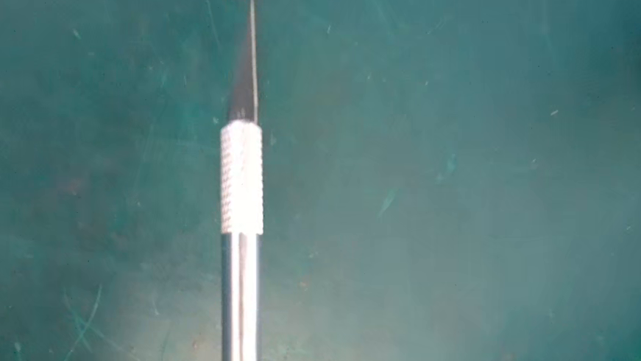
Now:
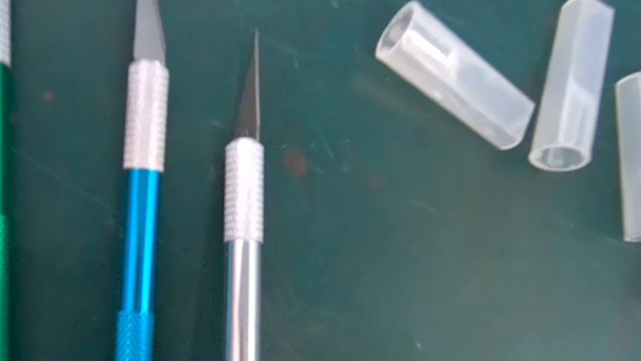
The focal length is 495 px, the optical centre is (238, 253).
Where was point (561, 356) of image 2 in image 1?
[201, 17]
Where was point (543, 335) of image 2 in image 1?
[180, 4]
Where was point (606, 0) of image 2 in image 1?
out of view
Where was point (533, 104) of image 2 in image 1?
out of view
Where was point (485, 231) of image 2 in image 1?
out of view
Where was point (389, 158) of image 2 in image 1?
out of view
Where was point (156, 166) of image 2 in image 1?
out of view
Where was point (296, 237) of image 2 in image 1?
out of view
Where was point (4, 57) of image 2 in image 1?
out of view
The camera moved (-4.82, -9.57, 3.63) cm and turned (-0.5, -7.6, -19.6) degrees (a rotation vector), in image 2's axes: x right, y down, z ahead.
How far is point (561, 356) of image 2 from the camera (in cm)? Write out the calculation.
In image 1: (201, 17)
Lens distortion: small, but non-square pixels can throw off triangulation
Estimated depth ≈ 12.7 cm
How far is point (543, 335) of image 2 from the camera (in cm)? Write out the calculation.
In image 1: (180, 4)
Lens distortion: small, but non-square pixels can throw off triangulation
Estimated depth ≈ 12.5 cm
